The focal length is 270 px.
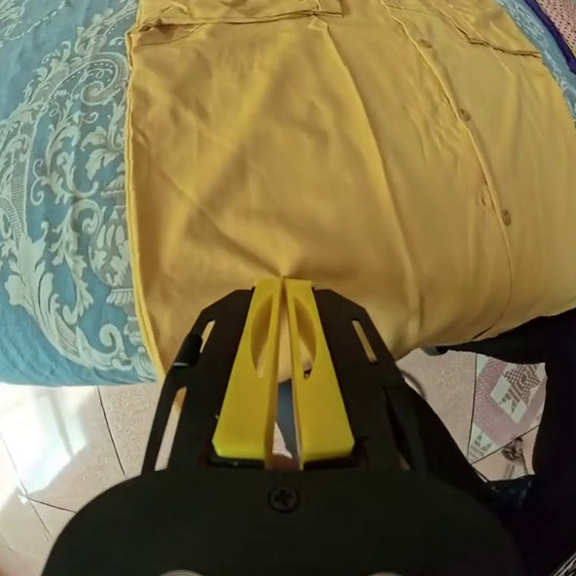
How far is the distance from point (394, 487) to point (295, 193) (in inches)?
10.78

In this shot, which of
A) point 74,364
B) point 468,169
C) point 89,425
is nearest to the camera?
point 74,364

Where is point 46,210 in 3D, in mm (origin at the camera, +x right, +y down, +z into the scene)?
(-290, -95, 243)

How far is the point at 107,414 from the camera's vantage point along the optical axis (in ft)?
2.93

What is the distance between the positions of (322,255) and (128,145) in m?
0.26

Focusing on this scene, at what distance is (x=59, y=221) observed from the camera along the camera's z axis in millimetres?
247

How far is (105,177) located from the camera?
10.15 inches

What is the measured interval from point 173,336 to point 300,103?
298mm

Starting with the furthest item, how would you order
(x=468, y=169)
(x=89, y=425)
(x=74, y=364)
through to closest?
(x=89, y=425), (x=468, y=169), (x=74, y=364)

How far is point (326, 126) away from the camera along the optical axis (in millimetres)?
289

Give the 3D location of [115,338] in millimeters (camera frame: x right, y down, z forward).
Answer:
(-183, 52, 253)

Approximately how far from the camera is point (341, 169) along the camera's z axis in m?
0.29

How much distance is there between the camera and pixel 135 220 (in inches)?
9.98

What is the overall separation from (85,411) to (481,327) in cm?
131.8

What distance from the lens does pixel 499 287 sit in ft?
1.02

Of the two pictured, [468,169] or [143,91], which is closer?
[143,91]

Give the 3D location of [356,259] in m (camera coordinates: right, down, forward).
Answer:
(0.072, -0.031, 0.282)

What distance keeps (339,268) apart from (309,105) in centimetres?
20.0

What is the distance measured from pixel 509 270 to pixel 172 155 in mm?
458

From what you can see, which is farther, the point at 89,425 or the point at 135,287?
the point at 89,425

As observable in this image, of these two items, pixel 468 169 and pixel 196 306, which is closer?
pixel 196 306

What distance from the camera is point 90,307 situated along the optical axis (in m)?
0.25

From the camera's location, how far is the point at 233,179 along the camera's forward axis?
27.2cm
